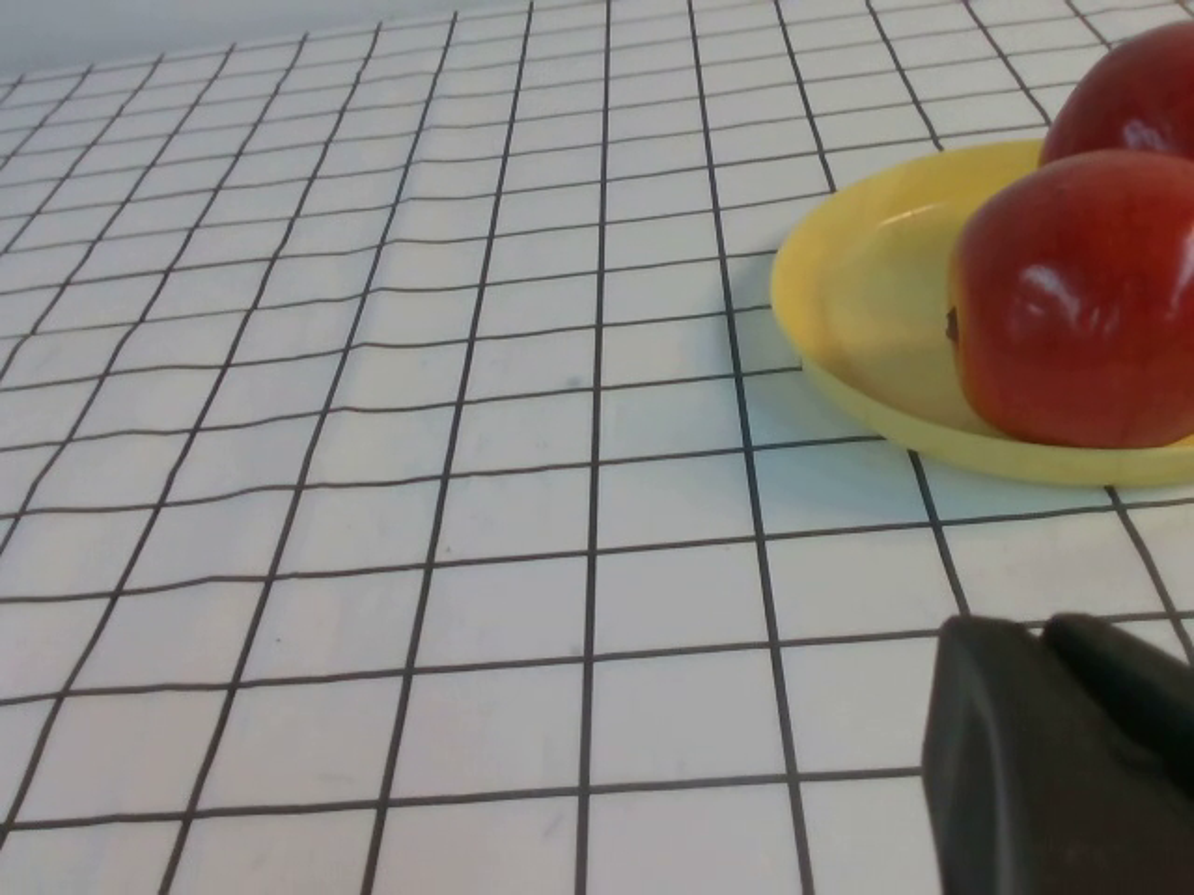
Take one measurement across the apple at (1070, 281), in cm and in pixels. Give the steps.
Real span ≈ 7.4 cm
Endpoints: (1070, 155), (1070, 446)
Apparent span = 446 - 155 = 291 px
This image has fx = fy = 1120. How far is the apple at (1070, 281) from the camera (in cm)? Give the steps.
Distance from the camera = focal length × real span / apparent span = 1120 × 7.4 / 291 = 28.5 cm
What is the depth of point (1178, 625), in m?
0.270
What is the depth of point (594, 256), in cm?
45.5
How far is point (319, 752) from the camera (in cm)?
28.2
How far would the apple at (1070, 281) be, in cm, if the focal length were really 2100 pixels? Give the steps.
Distance from the camera = focal length × real span / apparent span = 2100 × 7.4 / 291 = 53.4 cm
